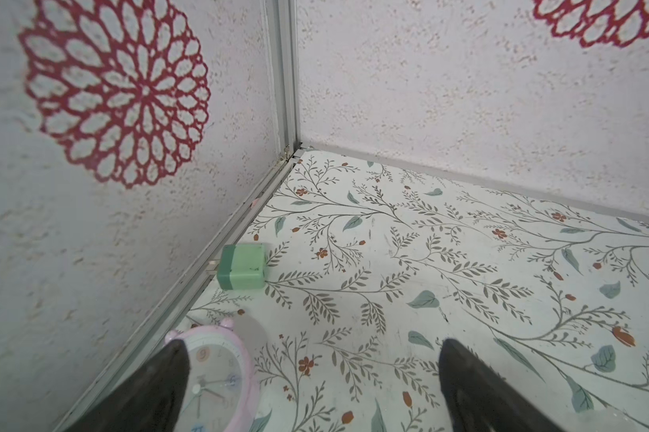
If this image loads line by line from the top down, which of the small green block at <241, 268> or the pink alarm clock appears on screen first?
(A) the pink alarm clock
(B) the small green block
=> (B) the small green block
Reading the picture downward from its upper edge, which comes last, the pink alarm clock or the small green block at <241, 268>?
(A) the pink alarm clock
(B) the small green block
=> (A) the pink alarm clock
